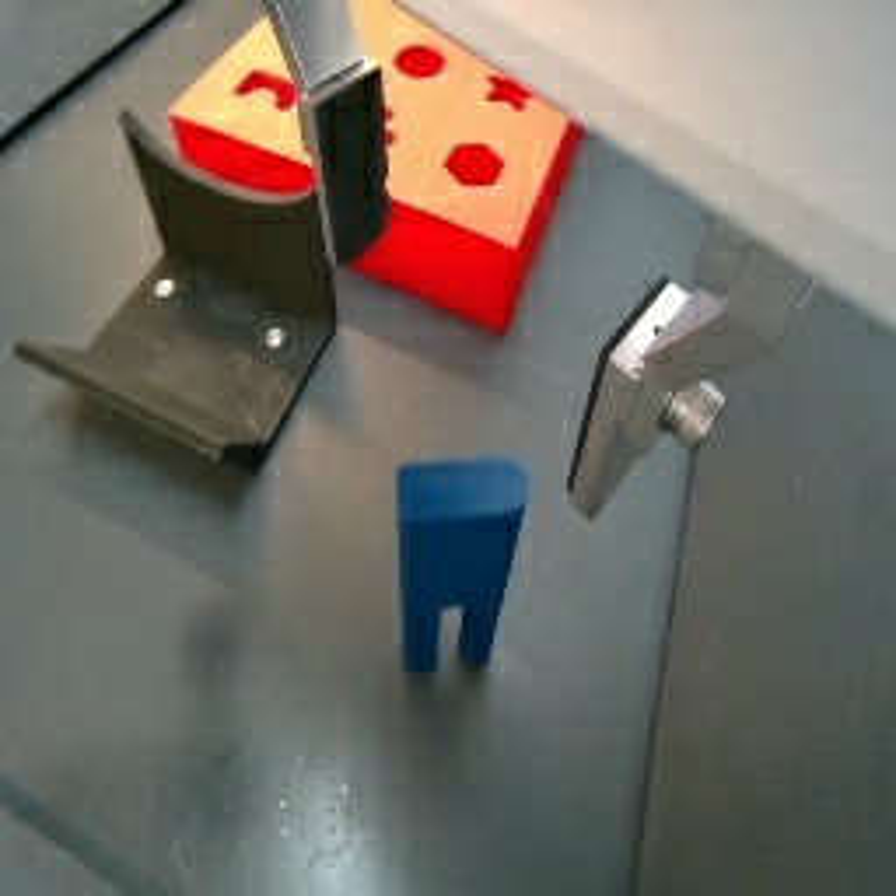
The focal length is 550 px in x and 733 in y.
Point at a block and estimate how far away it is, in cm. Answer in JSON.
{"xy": [460, 519], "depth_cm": 15.9}
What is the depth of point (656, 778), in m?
0.212
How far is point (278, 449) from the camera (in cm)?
28.7
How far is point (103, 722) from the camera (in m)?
0.224
